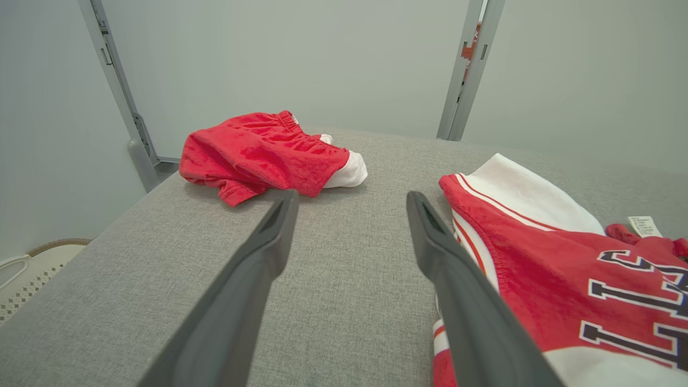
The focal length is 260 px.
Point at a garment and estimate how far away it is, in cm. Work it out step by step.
Location: (251, 155)
Edges: (180, 167), (340, 148)
Size in pixels = √((340 - 180)² + (167 - 148)²) = 161 px
Real size ≈ 18.2 cm
Depth = focal length · real size / size in pixels = 260 · 18.2 / 161 = 29.4 cm
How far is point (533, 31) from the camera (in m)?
0.601
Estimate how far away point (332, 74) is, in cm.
71.4
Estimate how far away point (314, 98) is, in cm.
75.4
